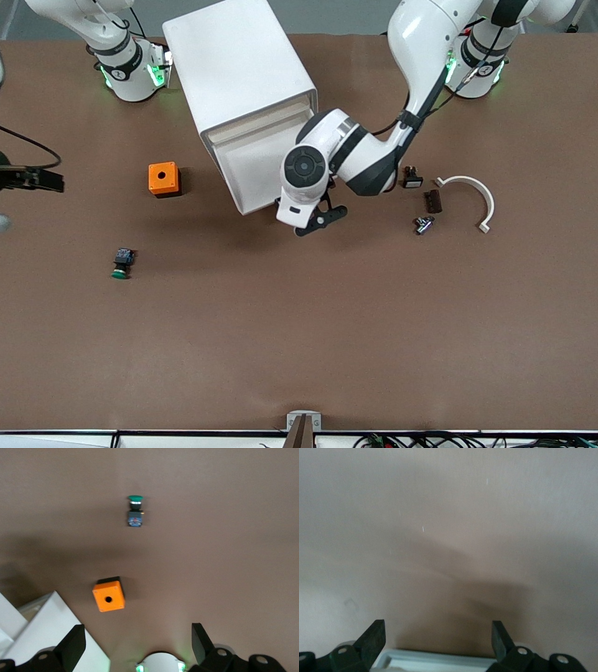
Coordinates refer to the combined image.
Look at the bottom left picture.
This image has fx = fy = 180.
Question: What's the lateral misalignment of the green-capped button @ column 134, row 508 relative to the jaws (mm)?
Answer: 27 mm left

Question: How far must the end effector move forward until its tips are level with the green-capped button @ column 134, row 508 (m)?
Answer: 0.329 m

